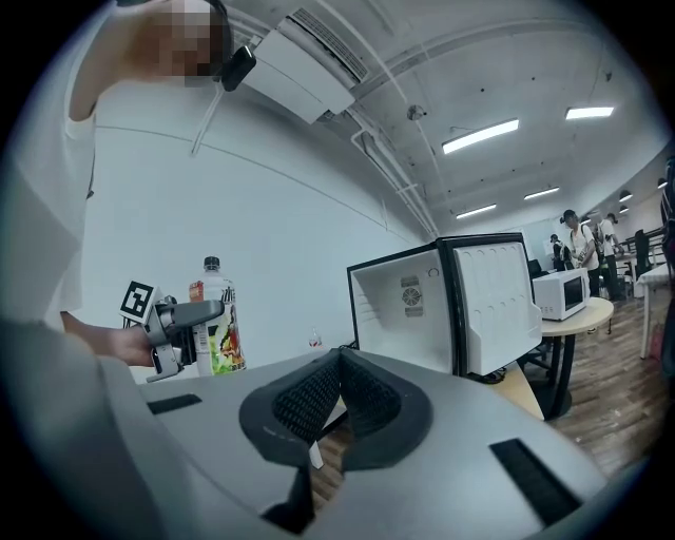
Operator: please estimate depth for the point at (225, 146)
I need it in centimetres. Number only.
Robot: 81.7
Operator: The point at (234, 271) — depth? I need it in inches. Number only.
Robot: 32.1
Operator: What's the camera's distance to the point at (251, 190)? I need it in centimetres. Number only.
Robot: 95.9
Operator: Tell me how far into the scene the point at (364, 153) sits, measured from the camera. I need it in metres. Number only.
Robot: 1.772
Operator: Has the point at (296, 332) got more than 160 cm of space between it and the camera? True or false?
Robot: False.
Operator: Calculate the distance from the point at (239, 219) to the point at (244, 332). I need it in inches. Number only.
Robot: 26.6
